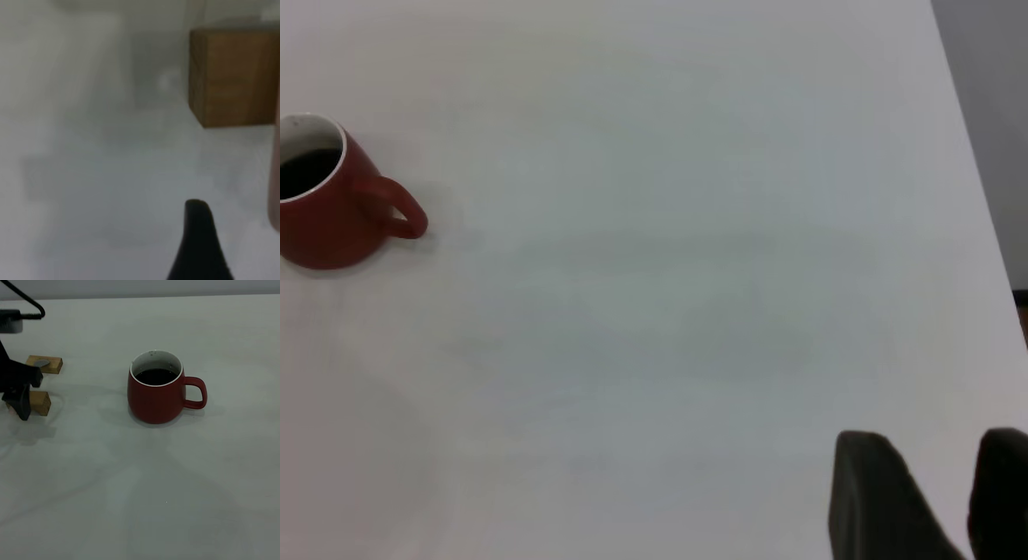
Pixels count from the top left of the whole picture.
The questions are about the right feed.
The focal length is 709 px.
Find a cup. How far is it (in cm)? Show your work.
Pixel: (334, 215)
Edges: (354, 140), (354, 264)
Size in pixels = 264 - 140 = 124 px
True size ≈ 9.2 cm
Depth = focal length * true size / size in pixels = 709 * 9.2 / 124 = 52.6 cm
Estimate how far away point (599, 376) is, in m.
0.495
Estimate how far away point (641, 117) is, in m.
0.607
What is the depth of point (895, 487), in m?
0.103
